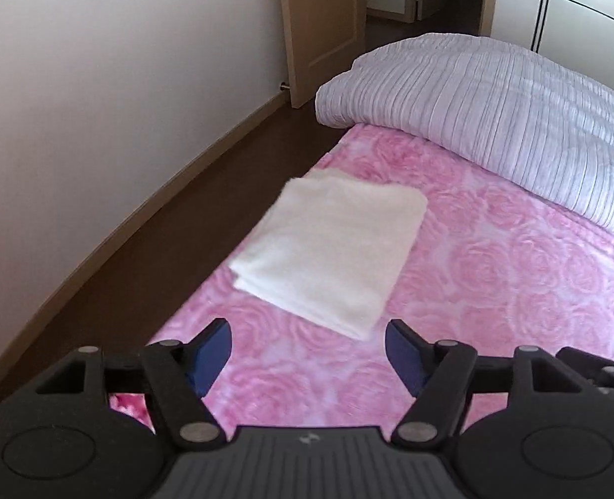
<question>how far the surface at (x=442, y=82) from the surface at (x=256, y=207)
(Unit: inches) No need to be exact. Digits only.</question>
<answer>38</answer>
<question>distance from the surface at (x=410, y=350) to the surface at (x=112, y=142) (inches)? No need to be exact. Digits only.</question>
<answer>55</answer>
<question>Tell me whether the surface at (x=112, y=142) is closer to the camera than the surface at (x=410, y=350). True or false?</question>
<answer>false</answer>
<question>distance camera the surface at (x=95, y=162)
(Unit: inches) No need to be exact. Digits only.</question>
<answer>47</answer>
